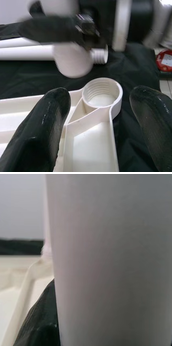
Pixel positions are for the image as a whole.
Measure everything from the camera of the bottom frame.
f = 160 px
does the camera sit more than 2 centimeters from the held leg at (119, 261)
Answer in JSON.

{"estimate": true}

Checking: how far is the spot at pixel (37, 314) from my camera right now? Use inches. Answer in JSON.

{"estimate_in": 2.4}

